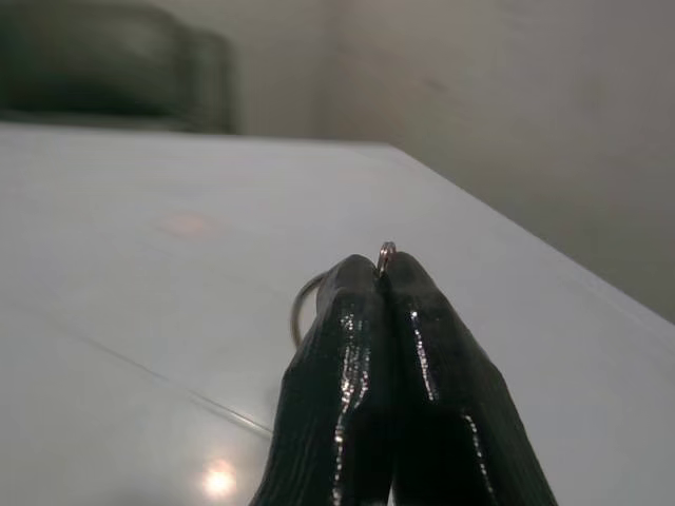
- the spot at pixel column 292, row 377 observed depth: 6.3 centimetres
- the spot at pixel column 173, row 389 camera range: 25.1 centimetres
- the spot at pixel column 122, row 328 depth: 29.3 centimetres
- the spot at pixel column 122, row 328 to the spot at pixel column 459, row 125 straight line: 80.3 centimetres
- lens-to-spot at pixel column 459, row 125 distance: 90.9 centimetres
